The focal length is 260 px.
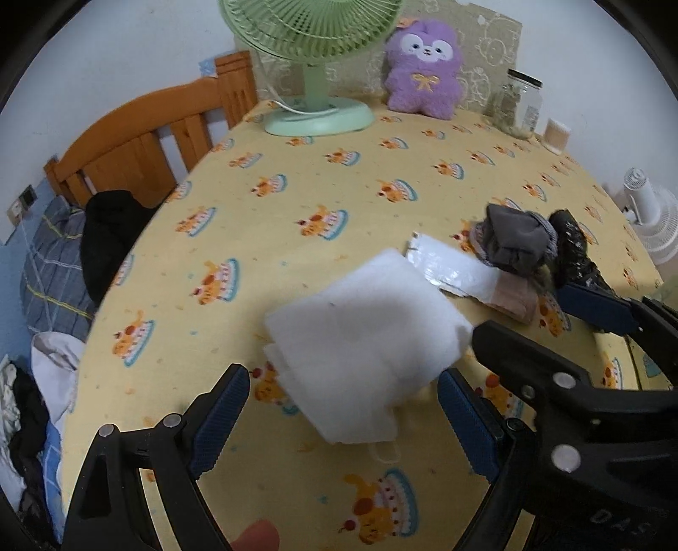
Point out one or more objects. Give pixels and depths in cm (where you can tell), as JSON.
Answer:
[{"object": "white floor fan", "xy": [654, 216]}, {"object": "yellow tablecloth", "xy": [296, 190], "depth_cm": 21.5}, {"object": "folded white cloth", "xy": [364, 343], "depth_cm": 11.0}, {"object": "wooden headboard", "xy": [140, 140]}, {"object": "rolled grey garment", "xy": [515, 239], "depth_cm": 13.5}, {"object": "clear plastic packet", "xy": [451, 265]}]

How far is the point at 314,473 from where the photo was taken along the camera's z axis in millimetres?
98

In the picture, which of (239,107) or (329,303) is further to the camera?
(239,107)

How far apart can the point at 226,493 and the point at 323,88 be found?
1.465 feet

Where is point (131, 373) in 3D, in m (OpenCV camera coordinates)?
(-0.134, 0.049, 0.120)

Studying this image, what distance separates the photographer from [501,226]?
0.471ft

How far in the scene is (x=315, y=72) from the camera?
10.31 inches

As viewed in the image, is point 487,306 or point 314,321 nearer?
point 314,321

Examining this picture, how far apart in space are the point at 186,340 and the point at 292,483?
10.0 cm

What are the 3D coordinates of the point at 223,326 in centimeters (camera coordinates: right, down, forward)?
(-7.0, 1.8, 14.1)

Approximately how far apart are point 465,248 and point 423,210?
4.9 centimetres

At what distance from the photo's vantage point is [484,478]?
9.0cm

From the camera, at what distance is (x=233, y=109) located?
0.414 metres

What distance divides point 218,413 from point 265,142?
0.329m

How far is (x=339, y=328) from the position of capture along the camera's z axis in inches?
4.53

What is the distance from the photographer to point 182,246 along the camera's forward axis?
18.1 cm

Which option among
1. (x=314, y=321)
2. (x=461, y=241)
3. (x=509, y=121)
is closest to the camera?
(x=314, y=321)

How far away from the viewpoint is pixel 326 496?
0.092 metres
